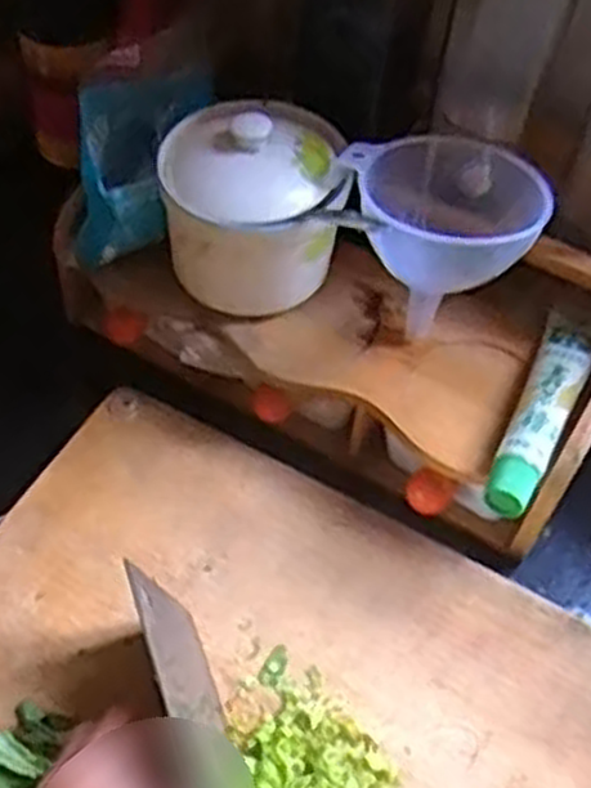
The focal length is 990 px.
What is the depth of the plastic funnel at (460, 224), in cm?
50.6
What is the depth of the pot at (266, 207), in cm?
53.3
